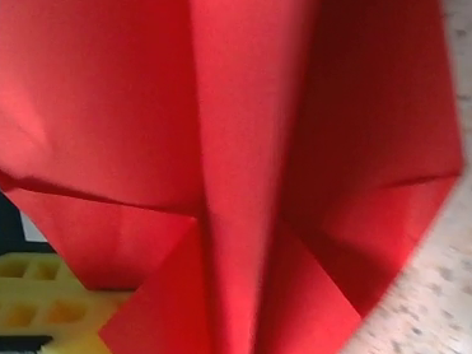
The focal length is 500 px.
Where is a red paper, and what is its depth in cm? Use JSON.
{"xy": [224, 130], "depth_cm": 10.5}
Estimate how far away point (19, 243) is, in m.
0.162
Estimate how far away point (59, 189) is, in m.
0.122
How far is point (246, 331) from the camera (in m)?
0.122
